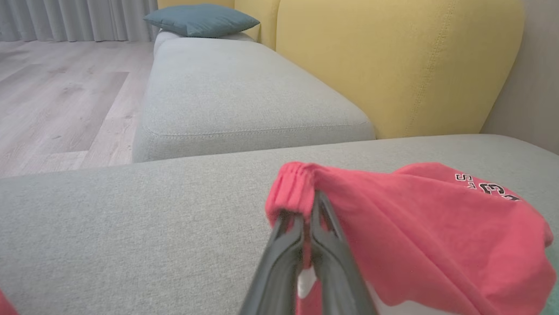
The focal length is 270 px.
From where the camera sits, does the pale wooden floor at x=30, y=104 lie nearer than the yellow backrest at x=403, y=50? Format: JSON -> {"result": false}
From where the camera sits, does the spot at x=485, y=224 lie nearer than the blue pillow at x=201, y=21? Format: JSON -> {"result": true}
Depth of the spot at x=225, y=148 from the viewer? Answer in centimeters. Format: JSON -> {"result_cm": 54.8}
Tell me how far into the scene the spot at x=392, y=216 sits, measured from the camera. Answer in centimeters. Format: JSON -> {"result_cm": 11.1}
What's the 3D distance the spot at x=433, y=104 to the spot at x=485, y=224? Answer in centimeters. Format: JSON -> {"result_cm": 54.2}
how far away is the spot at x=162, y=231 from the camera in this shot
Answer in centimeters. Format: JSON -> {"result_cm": 24.9}
